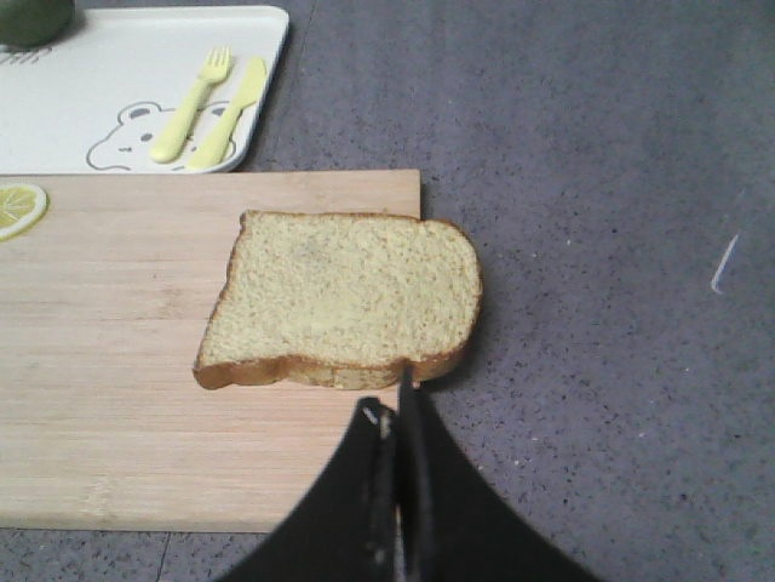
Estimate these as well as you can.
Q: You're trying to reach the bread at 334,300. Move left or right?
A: left
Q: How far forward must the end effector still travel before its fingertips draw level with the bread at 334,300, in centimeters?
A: 19.4 centimeters
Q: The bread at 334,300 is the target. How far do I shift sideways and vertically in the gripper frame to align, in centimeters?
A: 3.1 centimeters to the left, 5.2 centimeters down
